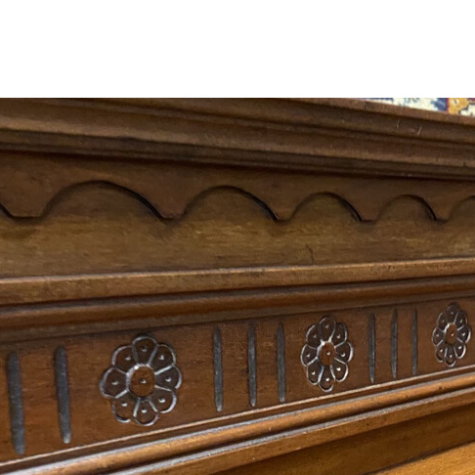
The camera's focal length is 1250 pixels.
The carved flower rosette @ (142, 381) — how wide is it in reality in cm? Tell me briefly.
The carved flower rosette @ (142, 381): about 4.7 centimeters.
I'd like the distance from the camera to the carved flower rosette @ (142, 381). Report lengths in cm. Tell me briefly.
I'd estimate 68.6 centimeters.
